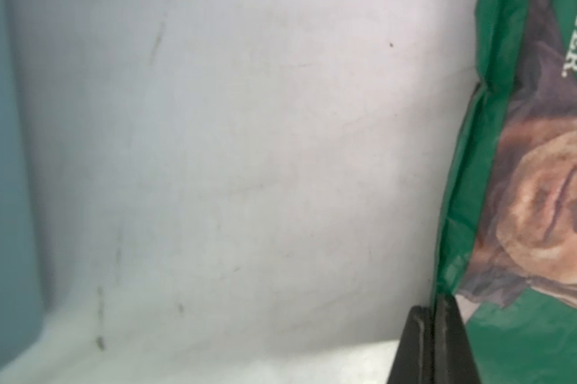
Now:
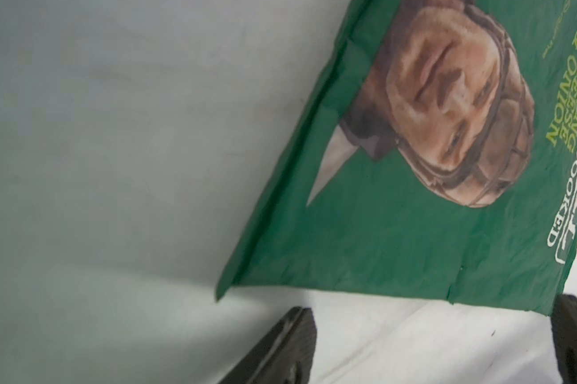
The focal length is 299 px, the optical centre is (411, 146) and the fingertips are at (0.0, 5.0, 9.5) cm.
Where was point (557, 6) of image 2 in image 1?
out of view
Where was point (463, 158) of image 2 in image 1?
out of view
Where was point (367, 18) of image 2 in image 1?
[461, 195]
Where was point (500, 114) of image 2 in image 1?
out of view
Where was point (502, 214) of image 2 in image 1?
out of view
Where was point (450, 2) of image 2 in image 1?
[558, 130]
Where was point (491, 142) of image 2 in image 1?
out of view
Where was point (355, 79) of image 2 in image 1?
[461, 255]
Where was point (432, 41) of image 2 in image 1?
[547, 176]
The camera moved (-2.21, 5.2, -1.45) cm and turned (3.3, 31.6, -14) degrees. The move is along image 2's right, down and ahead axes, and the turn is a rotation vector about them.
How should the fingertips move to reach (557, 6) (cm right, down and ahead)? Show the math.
Match in image 1: out of view, so can't triangulate
Depth by eye ~ 16.2 cm
Right of the camera ~ 7.9 cm
Down from the camera ~ -7.1 cm
From the fingertips = (right, down, depth) - fingertips = (7.9, -7.1, 16.2) - (0.0, 5.0, 9.5) = (7.9, -12.1, 6.7) cm
Between the fingers? no
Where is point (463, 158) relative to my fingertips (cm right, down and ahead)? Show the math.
Match in image 1: out of view, so can't triangulate
Depth by eye ~ 12.8 cm
Right of the camera = (x - centre x) * depth / focal length = (463 - 411) * 12.8 / 299 = 2.2 cm
Down from the camera = (y - centre y) * depth / focal length = (158 - 146) * 12.8 / 299 = 0.5 cm
From the fingertips = (right, down, depth) - fingertips = (2.2, 0.5, 12.8) - (0.0, 5.0, 9.5) = (2.2, -4.5, 3.3) cm
Between the fingers? no
